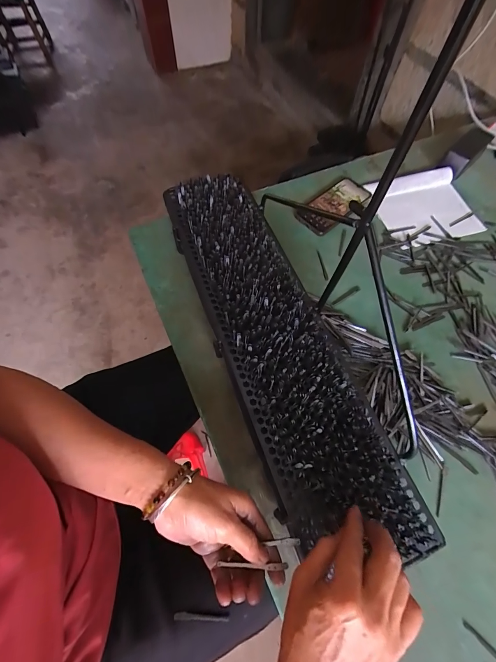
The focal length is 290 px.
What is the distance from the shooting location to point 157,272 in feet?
1.720

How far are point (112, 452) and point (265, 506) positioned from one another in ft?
0.667

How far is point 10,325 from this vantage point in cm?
122.4

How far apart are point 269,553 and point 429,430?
277mm

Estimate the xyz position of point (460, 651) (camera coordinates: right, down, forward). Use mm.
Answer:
(226, 342, 314)

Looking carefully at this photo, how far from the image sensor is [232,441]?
0.391 metres

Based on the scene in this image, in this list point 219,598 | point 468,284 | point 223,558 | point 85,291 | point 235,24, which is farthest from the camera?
point 235,24

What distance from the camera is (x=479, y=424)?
419mm

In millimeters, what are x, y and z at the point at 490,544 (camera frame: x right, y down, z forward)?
(291, 256, 354)

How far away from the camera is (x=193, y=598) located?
1.156 ft

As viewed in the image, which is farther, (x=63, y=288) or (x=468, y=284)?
(x=63, y=288)

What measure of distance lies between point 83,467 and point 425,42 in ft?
4.585

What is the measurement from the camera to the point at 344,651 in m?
0.200

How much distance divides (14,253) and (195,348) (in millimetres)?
1446

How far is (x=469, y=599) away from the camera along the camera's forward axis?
1.083 ft

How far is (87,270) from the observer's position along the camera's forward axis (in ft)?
4.281

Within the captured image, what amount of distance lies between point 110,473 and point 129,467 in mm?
20

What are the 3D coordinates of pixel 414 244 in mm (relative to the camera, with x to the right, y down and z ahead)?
(325, -169, 573)

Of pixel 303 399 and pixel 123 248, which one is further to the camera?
pixel 123 248

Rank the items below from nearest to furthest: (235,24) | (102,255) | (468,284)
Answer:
(468,284), (102,255), (235,24)

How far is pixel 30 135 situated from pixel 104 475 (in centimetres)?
225.6

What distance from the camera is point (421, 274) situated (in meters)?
0.541

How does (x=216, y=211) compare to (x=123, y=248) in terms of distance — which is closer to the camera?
(x=216, y=211)
